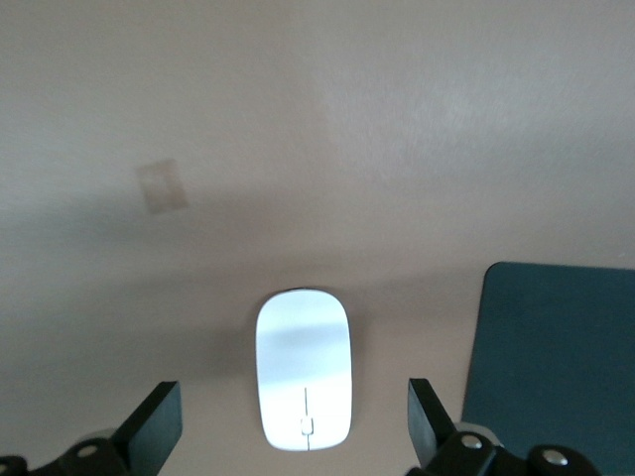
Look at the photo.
- How wide does the mouse seen at (303, 369) measure?
- 5.9 cm
- Tell me the distance between the camera and the mouse seen at (303, 369).
- 23.9 cm
